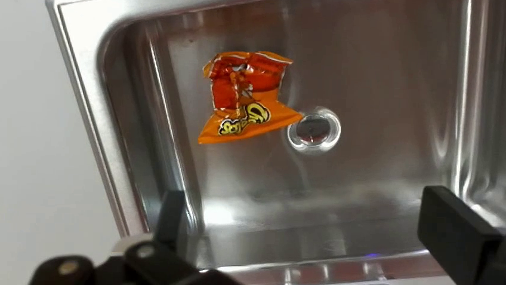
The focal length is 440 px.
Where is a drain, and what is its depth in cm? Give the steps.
Location: (314, 132)
Edges: (293, 148), (338, 118)
Apparent size = √((338 − 293)² + (148 − 118)²) = 54 px
Real size ≈ 6.6 cm
Distance from the camera = focal length × real size ÷ apparent size = 440 × 6.6 ÷ 54 = 53.8 cm
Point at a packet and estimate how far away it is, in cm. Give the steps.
Location: (244, 73)
Edges: (238, 51), (251, 136)
Apparent size = √((251 − 238)² + (136 − 51)²) = 86 px
Real size ≈ 9.8 cm
Distance from the camera = focal length × real size ÷ apparent size = 440 × 9.8 ÷ 86 = 50.1 cm
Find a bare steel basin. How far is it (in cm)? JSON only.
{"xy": [433, 36], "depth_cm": 48.7}
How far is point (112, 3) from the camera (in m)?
0.396
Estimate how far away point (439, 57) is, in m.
0.495
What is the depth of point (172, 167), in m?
0.554
